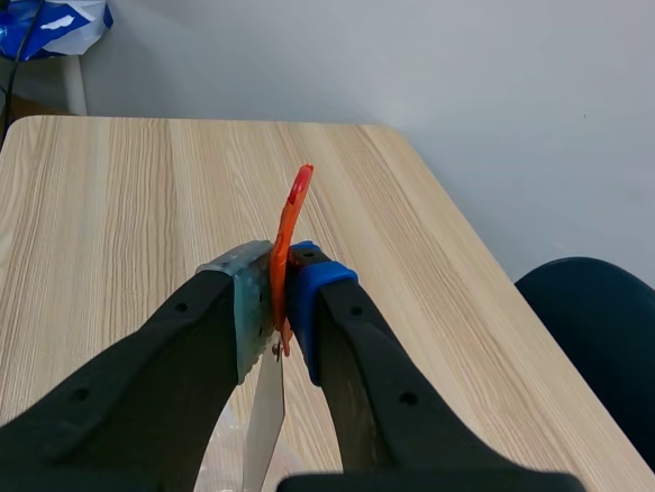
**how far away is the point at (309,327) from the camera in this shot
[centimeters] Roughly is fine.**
11 centimeters

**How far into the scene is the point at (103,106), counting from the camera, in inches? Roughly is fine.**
38 inches

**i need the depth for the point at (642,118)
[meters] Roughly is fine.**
0.65 meters

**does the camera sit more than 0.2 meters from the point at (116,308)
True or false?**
true

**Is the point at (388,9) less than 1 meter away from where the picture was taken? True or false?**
true

